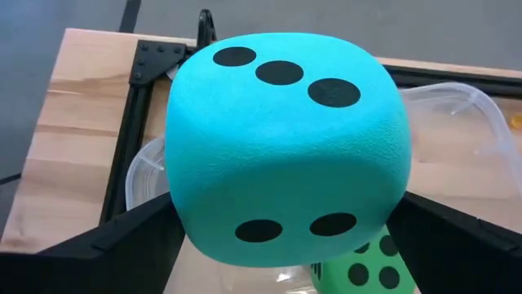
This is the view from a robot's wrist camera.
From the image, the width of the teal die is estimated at 0.073 m.
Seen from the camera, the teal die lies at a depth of 0.068 m.
